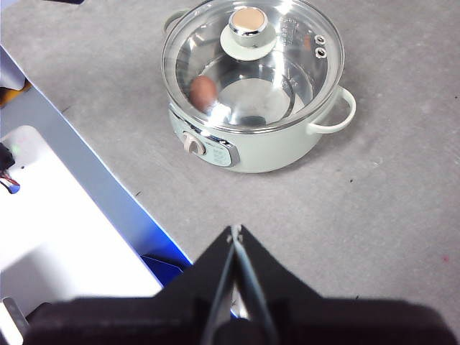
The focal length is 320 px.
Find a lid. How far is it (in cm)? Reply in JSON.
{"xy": [278, 60], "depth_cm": 49.4}
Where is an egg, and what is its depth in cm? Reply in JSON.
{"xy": [203, 90], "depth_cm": 48.3}
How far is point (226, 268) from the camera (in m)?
0.095
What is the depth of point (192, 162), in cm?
52.5
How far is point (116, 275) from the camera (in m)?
0.455
